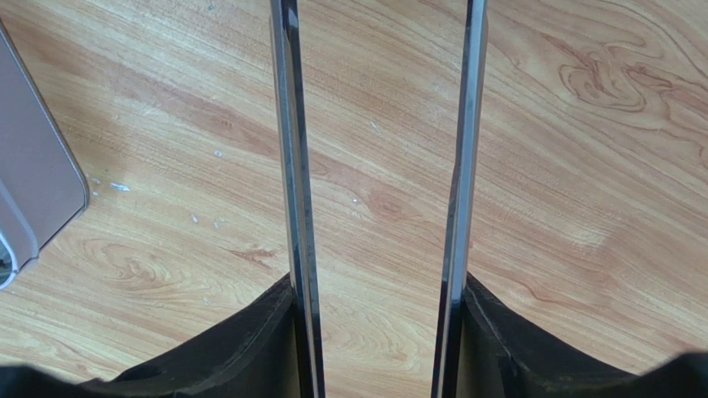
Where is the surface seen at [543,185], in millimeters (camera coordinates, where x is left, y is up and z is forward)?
(-95, 7, 243)

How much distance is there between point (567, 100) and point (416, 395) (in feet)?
0.680

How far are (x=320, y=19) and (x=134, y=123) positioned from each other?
0.321 feet

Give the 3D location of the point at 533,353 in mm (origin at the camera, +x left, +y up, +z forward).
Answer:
(-29, -25, 77)

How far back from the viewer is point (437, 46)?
0.212 meters

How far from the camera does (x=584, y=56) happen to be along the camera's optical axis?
0.697 feet

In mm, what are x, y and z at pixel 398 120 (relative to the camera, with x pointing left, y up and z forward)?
(-21, 36, 228)

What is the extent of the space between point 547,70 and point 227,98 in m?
0.142

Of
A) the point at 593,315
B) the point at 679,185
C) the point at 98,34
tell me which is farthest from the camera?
the point at 593,315

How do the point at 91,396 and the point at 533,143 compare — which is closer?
the point at 91,396

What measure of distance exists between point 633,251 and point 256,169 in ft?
0.672

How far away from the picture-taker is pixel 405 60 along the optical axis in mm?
215

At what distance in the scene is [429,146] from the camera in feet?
0.769

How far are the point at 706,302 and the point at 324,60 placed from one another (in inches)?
10.18

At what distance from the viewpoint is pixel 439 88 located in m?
0.221

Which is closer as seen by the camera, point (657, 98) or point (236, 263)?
point (657, 98)

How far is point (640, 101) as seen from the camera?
0.726ft

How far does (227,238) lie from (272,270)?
30mm

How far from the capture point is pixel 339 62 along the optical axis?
0.216 metres

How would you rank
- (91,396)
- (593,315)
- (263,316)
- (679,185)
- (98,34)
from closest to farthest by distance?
(91,396), (263,316), (98,34), (679,185), (593,315)

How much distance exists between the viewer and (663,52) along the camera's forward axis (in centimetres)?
21.1

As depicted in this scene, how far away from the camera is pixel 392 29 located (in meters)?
0.209
